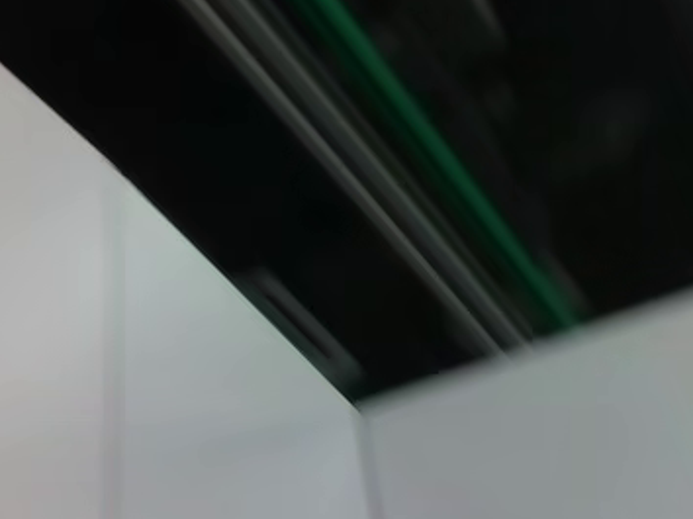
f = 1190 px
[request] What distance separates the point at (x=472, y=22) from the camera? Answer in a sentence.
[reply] The point at (x=472, y=22) sits 2.34 m from the camera.
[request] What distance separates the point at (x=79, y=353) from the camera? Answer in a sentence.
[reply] The point at (x=79, y=353) sits 0.70 m from the camera.
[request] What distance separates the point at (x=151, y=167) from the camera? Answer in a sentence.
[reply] The point at (x=151, y=167) sits 2.26 m from the camera.
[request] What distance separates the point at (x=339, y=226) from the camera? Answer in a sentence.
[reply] The point at (x=339, y=226) sits 2.38 m from the camera.
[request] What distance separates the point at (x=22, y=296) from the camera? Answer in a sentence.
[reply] The point at (x=22, y=296) sits 0.67 m from the camera.
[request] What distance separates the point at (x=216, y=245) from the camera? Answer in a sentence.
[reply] The point at (x=216, y=245) sits 2.47 m from the camera.
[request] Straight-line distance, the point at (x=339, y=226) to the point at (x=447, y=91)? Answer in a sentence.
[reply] The point at (x=339, y=226) and the point at (x=447, y=91) are 0.34 m apart.
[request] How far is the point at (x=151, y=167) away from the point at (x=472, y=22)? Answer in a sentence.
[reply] A string stretched from the point at (x=151, y=167) to the point at (x=472, y=22) would measure 0.69 m.
